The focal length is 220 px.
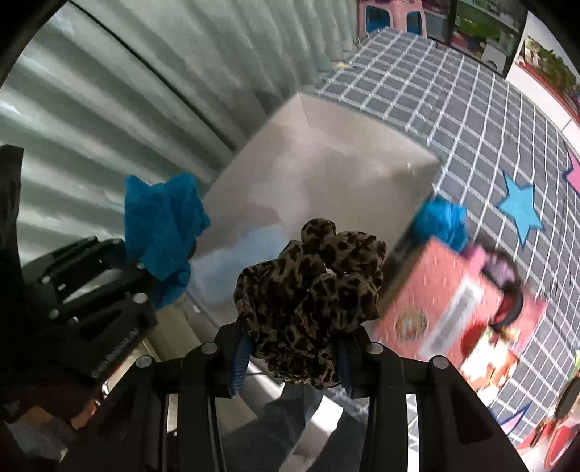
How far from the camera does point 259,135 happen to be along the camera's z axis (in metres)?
0.246

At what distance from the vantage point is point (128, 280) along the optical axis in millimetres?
88

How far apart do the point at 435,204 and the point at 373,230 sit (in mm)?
90

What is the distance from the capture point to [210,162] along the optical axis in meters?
0.885

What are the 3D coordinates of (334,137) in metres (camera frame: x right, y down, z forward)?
(0.062, -0.163, 0.299)

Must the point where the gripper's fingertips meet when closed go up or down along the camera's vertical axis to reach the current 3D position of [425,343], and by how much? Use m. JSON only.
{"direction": "down", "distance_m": 0.025}

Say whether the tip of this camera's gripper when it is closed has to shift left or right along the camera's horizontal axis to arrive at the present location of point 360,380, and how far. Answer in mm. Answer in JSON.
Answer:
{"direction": "right", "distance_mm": 22}

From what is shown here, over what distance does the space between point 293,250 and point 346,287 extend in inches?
1.17

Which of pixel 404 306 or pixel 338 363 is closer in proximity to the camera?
pixel 338 363

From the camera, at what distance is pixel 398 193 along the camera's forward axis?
0.274 m

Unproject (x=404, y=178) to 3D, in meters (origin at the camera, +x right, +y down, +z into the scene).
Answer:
(0.150, -0.092, 0.263)

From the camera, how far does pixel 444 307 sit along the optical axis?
11.7 centimetres

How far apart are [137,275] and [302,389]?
0.626m

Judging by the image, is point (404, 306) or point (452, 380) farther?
point (404, 306)

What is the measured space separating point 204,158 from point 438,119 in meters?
0.856

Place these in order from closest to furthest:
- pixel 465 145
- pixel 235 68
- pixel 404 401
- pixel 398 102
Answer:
pixel 404 401 < pixel 465 145 < pixel 398 102 < pixel 235 68

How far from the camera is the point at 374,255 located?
106 millimetres

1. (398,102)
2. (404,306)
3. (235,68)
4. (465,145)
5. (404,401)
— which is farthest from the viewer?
(235,68)

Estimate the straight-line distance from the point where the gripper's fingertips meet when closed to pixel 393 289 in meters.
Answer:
0.078

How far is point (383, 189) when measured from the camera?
0.921 feet

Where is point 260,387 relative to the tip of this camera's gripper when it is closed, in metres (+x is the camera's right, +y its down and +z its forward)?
(-0.137, 0.558, 0.680)

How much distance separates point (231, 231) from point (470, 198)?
0.367 m

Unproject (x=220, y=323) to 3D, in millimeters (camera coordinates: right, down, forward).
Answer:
(-74, 78, 213)

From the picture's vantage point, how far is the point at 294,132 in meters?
0.295

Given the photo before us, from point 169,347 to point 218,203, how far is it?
74.0cm

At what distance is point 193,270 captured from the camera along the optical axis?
240mm

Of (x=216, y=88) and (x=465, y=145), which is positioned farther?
(x=216, y=88)
